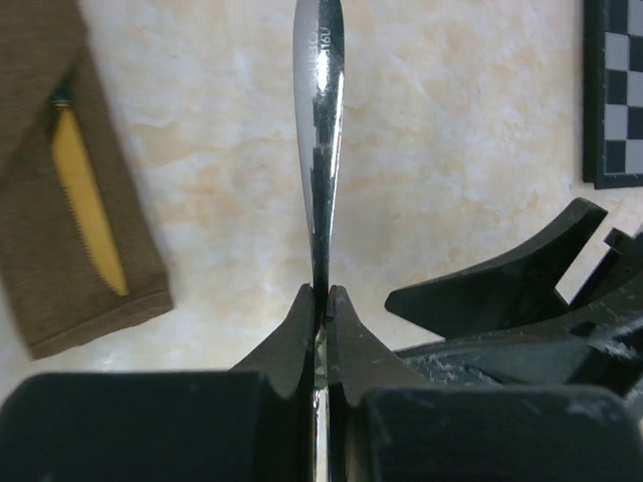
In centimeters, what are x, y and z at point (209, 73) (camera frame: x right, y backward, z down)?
(-7.6, -29.5, -11.4)

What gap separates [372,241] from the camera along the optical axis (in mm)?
358

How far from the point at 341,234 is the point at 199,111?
13.8 centimetres

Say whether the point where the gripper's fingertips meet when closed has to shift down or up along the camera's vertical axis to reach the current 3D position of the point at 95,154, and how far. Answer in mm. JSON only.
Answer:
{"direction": "up", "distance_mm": 70}

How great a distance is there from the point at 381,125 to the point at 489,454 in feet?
1.130

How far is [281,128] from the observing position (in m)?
0.319

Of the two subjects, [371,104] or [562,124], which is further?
[562,124]

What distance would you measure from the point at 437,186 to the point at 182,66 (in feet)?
0.744

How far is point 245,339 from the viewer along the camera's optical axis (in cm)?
31.9

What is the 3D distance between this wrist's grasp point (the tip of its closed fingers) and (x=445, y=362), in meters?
0.065

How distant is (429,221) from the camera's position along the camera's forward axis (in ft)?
1.250

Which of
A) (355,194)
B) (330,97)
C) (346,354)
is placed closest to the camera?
(346,354)

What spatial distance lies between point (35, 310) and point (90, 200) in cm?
6.8

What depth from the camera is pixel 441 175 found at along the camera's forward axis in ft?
1.255

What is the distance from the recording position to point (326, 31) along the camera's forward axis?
111 millimetres

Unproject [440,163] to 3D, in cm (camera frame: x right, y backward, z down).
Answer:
(10.5, -38.2, -6.9)

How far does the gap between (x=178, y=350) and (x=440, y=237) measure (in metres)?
0.237

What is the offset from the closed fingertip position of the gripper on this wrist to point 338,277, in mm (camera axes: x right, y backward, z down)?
(12, -198, 10)

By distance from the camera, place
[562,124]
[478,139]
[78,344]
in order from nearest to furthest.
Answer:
[78,344], [478,139], [562,124]

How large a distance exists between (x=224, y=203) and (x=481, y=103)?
0.835 feet

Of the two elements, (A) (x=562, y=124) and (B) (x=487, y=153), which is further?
(A) (x=562, y=124)

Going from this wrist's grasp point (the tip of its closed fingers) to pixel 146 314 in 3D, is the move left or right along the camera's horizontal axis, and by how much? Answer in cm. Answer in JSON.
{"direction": "left", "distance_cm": 10.8}

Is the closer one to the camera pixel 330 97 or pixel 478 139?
pixel 330 97

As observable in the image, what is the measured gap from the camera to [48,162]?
24.2 centimetres

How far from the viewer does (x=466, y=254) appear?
0.401m

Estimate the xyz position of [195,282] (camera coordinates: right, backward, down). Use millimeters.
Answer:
(-87, -301, 29)

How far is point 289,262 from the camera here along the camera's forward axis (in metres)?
0.329
